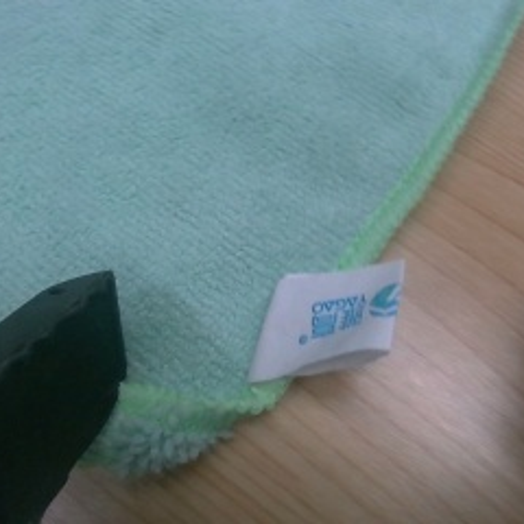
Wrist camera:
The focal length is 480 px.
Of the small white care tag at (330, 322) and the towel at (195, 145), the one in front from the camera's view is the small white care tag.
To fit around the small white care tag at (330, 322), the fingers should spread 2.7 cm.
